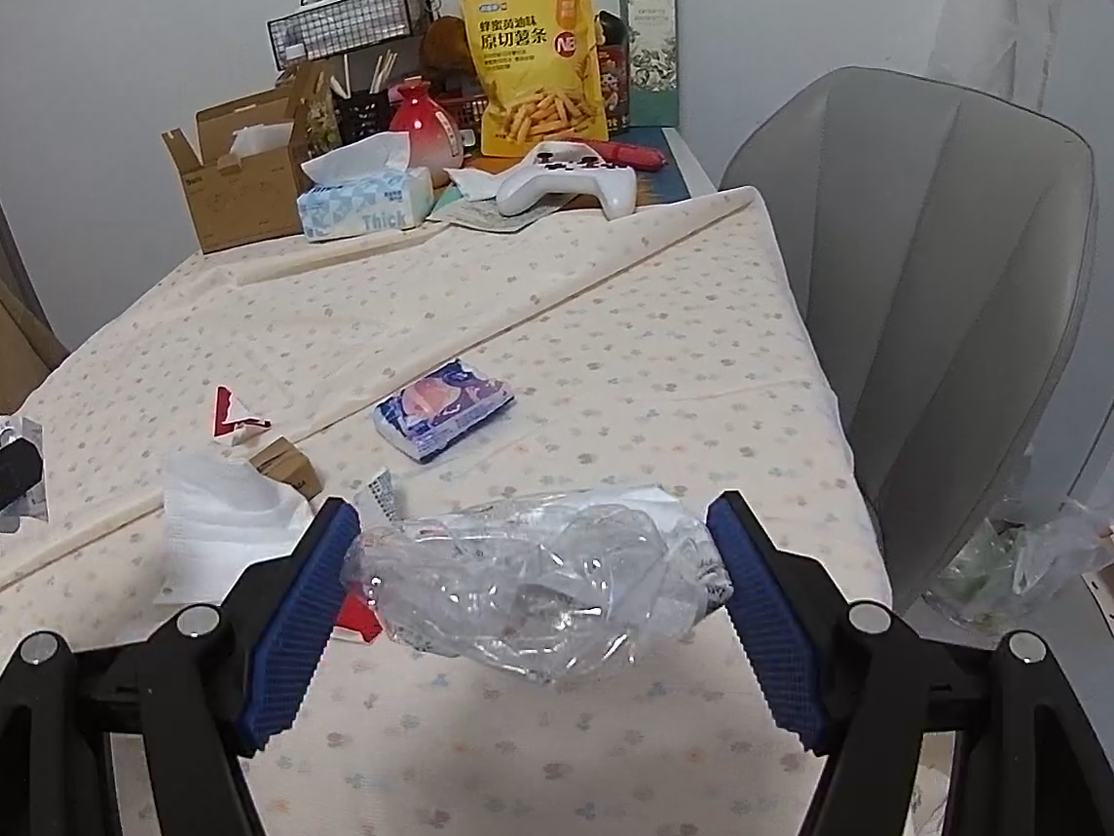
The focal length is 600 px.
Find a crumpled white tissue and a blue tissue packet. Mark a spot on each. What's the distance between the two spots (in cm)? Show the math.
Crumpled white tissue: pixel (229, 524), depth ≈ 28.1 cm
Blue tissue packet: pixel (443, 422), depth ≈ 33.6 cm
Gap in the image plane ≈ 12.3 cm
Depth gap = 33.6 − 28.1 = 5.5 cm
Distance = √(gap in the image plane² + depth gap²) = √(12.3² + 5.5²) = 13.5 cm
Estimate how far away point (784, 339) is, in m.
0.402
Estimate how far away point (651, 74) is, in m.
0.906
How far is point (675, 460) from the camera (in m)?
0.316
